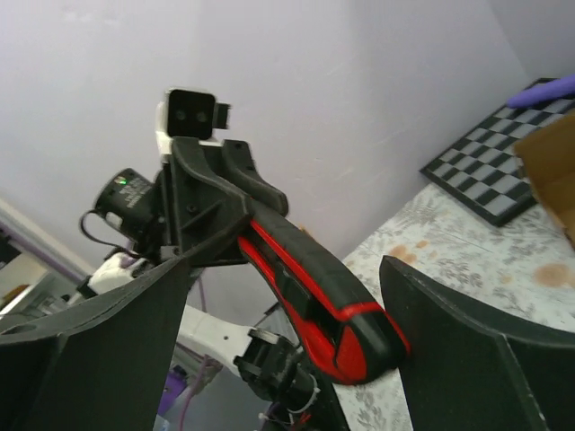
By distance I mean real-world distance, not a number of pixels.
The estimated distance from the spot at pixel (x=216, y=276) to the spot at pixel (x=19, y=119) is 495 millimetres.
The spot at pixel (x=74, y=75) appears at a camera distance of 653 millimetres.
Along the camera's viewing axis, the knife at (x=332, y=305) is 126 millimetres out.
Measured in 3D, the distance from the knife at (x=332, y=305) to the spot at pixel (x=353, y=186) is 709 millimetres.
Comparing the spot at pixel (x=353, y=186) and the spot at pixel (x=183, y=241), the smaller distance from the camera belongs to the spot at pixel (x=183, y=241).
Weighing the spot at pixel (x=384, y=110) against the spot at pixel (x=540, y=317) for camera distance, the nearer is the spot at pixel (x=540, y=317).
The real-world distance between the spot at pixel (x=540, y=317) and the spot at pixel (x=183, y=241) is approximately 424 millimetres.
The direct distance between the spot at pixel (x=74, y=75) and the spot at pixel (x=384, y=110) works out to 624 millimetres.
